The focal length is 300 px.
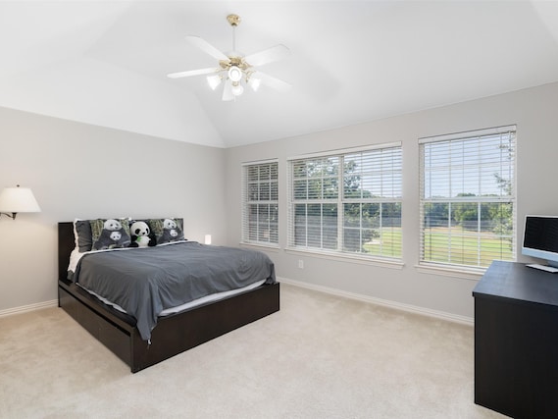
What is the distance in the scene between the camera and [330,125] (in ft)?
13.9

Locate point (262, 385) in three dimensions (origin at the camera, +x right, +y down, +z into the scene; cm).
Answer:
(-12, 125, 212)

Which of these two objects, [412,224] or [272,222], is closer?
[412,224]

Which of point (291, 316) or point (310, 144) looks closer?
point (291, 316)

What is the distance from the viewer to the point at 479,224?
10.6 ft

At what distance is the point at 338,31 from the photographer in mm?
2862

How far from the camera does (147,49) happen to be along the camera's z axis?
3.45m

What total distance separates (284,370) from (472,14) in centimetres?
320

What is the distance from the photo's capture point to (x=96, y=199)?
416 centimetres

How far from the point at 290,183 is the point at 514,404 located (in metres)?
3.69

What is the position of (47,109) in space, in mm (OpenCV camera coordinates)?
(-2855, -1234, 3676)

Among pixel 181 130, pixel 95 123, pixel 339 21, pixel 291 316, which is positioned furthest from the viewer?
pixel 181 130

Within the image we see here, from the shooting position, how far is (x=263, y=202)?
534 cm

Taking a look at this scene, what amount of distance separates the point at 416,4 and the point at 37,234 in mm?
4692

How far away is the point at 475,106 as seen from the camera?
314 cm

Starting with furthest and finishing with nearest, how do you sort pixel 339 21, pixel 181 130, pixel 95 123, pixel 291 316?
pixel 181 130
pixel 95 123
pixel 291 316
pixel 339 21

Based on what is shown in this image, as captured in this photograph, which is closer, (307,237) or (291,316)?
(291,316)

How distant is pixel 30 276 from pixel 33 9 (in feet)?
9.58

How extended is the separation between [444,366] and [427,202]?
1829mm

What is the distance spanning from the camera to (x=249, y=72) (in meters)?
2.66

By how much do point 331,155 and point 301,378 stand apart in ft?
9.94

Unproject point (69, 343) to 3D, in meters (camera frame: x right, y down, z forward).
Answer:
(-1.92, 1.23, 2.73)

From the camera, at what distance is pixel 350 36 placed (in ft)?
9.51
